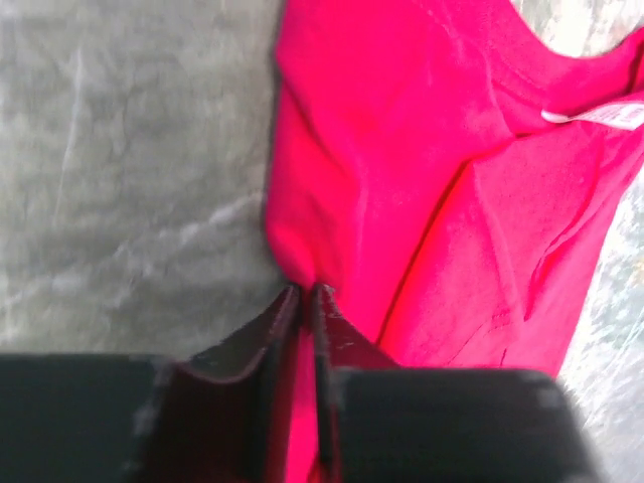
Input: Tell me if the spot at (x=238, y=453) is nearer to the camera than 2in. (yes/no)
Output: no
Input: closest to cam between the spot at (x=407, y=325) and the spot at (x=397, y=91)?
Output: The spot at (x=397, y=91), by the look of it.
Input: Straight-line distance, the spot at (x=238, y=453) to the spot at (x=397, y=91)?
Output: That's roughly 5.1in.
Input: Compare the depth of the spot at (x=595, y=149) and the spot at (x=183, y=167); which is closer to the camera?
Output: The spot at (x=183, y=167), I think.
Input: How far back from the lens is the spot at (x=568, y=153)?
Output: Approximately 8.0in.
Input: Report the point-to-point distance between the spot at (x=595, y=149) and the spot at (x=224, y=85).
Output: 8.0in
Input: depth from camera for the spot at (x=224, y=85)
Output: The spot at (x=224, y=85) sits about 4.5in away.
